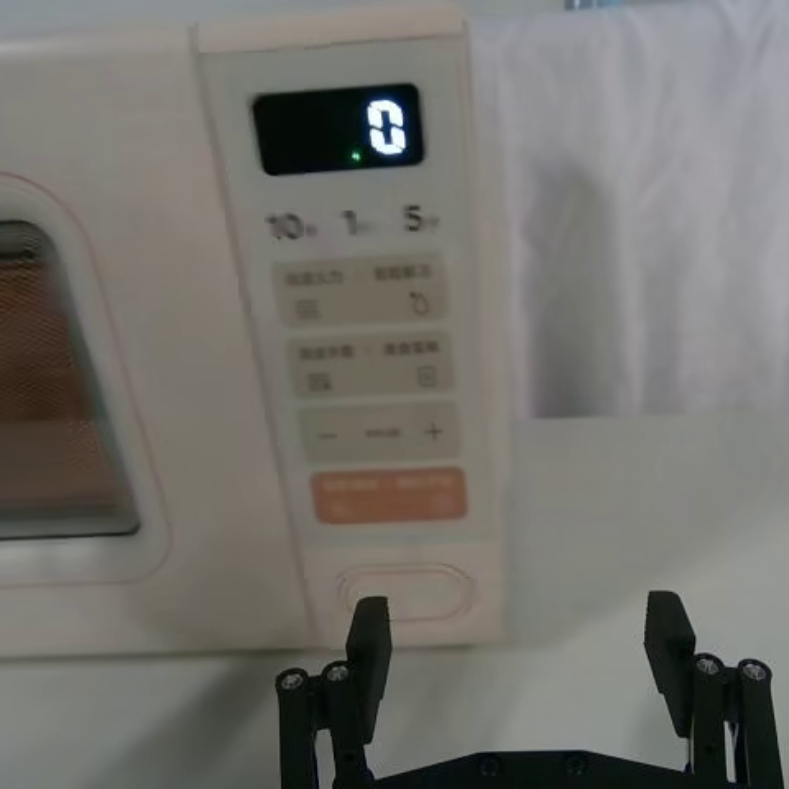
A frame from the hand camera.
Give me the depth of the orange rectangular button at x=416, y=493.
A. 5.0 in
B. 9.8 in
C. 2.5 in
B
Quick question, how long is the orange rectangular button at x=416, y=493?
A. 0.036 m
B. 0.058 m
B
